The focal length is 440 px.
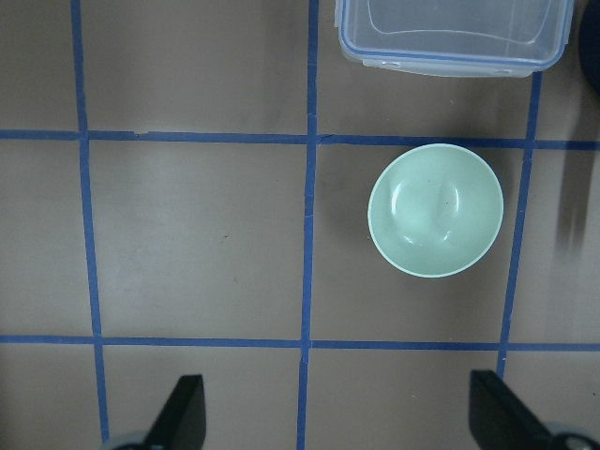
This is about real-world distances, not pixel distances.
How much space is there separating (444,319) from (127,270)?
1.210ft

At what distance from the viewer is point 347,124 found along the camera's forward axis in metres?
0.46

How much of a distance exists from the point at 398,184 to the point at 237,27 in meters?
0.23

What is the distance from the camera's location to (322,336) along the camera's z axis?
0.51 meters

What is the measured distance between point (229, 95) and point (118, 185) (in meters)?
0.15

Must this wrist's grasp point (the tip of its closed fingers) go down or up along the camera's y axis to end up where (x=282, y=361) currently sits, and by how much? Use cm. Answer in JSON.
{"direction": "down", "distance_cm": 10.3}

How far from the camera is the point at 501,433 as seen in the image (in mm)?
123

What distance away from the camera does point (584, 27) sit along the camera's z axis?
44.1 centimetres

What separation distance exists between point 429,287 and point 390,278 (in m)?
0.05

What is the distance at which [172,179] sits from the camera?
47.2cm

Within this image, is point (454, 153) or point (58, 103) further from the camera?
point (58, 103)

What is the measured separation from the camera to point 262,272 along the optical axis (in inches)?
19.47

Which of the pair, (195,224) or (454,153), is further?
(195,224)

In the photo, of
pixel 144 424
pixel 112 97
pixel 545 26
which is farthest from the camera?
pixel 144 424

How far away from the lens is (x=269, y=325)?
508 millimetres

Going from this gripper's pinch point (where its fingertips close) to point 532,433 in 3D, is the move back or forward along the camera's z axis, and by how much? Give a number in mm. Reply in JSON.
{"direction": "back", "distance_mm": 50}

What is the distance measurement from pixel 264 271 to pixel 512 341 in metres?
0.31

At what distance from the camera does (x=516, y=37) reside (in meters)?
0.43

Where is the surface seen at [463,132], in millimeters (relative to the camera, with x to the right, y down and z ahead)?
(174, -101, 466)

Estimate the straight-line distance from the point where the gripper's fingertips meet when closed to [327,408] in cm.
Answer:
40.8

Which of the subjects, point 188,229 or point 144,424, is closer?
point 188,229

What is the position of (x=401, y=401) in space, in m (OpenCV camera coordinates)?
(0.123, 0.214, 0.532)

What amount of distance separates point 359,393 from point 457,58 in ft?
1.26

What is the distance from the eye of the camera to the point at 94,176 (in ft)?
1.54

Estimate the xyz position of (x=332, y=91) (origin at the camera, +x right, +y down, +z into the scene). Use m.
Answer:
(0.033, -0.142, 0.456)

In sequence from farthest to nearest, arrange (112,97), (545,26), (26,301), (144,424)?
(144,424), (26,301), (112,97), (545,26)

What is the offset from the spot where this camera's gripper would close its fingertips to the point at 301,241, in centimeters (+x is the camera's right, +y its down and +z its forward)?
(-1.2, -4.1, 32.7)
